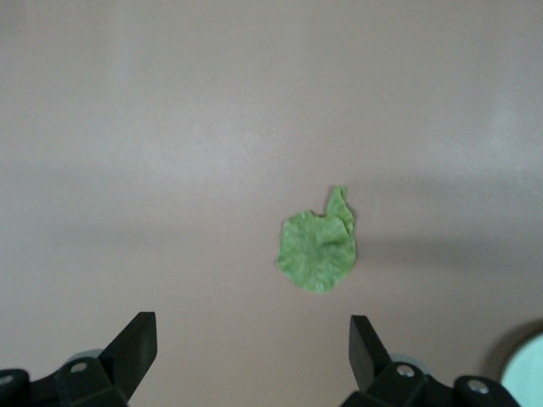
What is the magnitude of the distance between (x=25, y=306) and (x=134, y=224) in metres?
0.24

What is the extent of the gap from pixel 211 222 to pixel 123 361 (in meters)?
0.36

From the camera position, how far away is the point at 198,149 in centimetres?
46.2

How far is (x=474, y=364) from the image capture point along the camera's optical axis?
0.45m

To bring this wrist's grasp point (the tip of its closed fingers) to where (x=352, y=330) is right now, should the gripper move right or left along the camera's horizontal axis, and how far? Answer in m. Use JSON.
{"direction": "right", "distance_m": 0.045}

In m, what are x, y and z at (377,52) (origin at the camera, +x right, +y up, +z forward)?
(0.133, 0.199, 0.419)

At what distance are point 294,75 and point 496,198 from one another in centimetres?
30.8

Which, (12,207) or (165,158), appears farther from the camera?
(12,207)

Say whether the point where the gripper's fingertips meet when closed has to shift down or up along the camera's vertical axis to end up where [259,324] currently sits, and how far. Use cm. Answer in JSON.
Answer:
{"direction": "down", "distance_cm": 11.0}

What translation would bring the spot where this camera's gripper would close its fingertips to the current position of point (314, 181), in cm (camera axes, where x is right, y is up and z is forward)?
(6.5, 9.8, 28.3)

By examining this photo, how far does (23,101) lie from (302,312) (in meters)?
0.52

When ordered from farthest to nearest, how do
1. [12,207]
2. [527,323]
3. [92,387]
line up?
[12,207]
[527,323]
[92,387]

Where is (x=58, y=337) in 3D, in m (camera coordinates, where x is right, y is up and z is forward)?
(-0.348, -0.211, 0.526)

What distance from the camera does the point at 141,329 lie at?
13.6 centimetres

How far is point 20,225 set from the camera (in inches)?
20.12

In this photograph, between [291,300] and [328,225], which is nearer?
[328,225]

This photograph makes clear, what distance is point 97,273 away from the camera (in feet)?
1.66

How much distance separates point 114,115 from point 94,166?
81 mm

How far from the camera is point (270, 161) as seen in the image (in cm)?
45.2

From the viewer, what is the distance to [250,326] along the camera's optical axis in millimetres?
483

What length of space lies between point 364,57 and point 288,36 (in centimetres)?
10.3

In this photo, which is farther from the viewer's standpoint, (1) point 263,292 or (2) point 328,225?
(1) point 263,292

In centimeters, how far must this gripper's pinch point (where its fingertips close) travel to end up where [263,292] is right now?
31.7

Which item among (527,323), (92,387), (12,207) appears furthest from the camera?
(12,207)

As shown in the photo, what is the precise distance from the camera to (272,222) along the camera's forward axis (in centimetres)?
46.2

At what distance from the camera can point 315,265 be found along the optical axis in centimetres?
45.9

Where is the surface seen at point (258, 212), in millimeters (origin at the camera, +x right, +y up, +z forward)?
(-22, -7, 462)
